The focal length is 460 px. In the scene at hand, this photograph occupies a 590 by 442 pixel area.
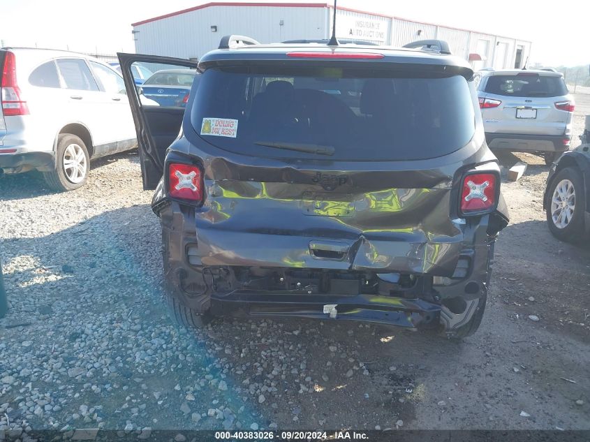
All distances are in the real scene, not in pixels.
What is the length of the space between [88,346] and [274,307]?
1.43 m

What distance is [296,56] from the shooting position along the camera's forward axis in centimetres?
247

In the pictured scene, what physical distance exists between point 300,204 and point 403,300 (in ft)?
2.55

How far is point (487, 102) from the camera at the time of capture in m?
8.73

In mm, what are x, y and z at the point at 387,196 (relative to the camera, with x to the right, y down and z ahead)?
(482, -127, 2363)

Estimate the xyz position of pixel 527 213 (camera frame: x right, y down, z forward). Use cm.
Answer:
(326, -11, 638)

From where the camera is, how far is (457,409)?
2.62 metres

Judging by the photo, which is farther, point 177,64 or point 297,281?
point 177,64

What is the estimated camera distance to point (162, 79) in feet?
39.9

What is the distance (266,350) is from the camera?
310 cm

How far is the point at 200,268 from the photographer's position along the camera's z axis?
257 centimetres

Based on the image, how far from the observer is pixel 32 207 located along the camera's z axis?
19.7 feet

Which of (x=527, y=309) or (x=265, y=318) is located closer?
(x=265, y=318)

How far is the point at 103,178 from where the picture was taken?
754cm

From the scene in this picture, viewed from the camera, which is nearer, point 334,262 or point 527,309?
point 334,262

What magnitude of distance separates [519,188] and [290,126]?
6.44 meters

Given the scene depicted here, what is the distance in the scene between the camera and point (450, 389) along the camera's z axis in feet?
9.18

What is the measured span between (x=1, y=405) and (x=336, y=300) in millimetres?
1964

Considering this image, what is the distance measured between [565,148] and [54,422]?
9.19 m

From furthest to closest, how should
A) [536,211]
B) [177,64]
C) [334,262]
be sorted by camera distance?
[536,211] > [177,64] > [334,262]

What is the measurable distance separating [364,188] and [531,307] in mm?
2326

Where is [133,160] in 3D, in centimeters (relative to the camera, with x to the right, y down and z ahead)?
(-314, -117, 888)

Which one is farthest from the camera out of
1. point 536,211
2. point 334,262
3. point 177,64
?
point 536,211
